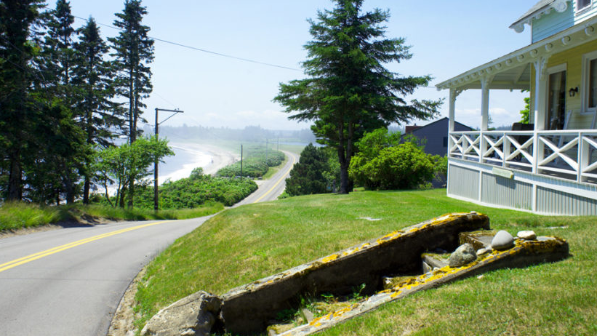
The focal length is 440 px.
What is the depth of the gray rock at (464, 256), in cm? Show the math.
Edge pixels: (448, 263), (475, 250)
Real size ≈ 34.9 cm
Apparent size = sqrt((475 - 448)^2 + (263 - 250)^2) = 30 px
Distance from the camera = focal length * real size / apparent size = 440 * 34.9 / 30 = 511.9 cm
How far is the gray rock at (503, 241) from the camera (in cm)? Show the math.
Edge pixels: (491, 240), (514, 240)
Real size ≈ 25.7 cm
Apparent size = 514 - 491 = 23 px
Distance from the camera = focal length * real size / apparent size = 440 * 25.7 / 23 = 491.7 cm
